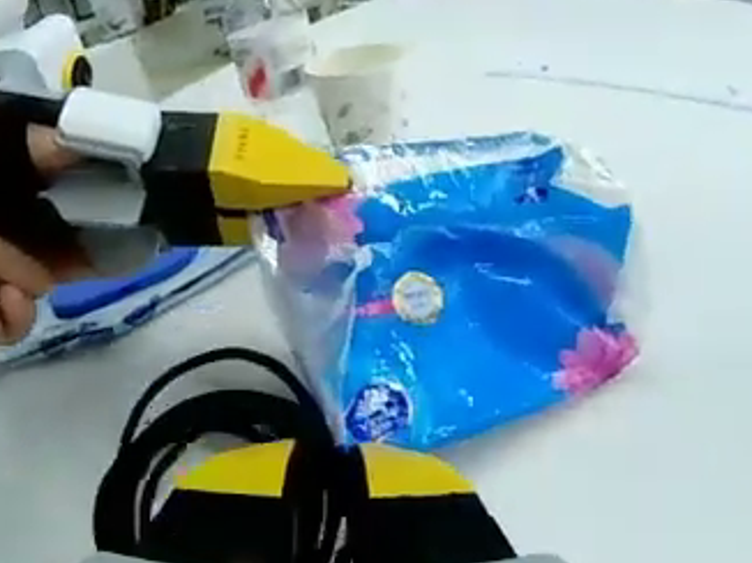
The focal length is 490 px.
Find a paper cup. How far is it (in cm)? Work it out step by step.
Location: (356, 81)
Edge pixels: (316, 99), (399, 91)
Apparent span = √((399 − 316)² + (99 − 91)²) = 83 px
True span ≈ 5.3 cm
Depth = focal length × true span ÷ apparent span = 490 × 5.3 ÷ 83 = 31.3 cm
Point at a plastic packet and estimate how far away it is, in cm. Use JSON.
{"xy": [444, 296], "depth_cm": 15.5}
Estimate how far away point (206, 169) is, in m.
0.145
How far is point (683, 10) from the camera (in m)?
0.568
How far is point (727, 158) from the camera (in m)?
0.251
